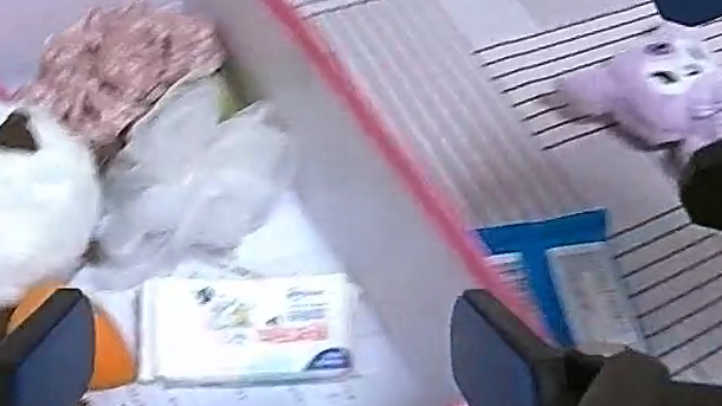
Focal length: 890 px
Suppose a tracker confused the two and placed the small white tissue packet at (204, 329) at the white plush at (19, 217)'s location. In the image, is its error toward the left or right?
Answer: left
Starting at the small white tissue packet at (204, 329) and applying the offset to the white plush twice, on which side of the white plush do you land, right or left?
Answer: left
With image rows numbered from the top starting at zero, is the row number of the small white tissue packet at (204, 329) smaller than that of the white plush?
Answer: no
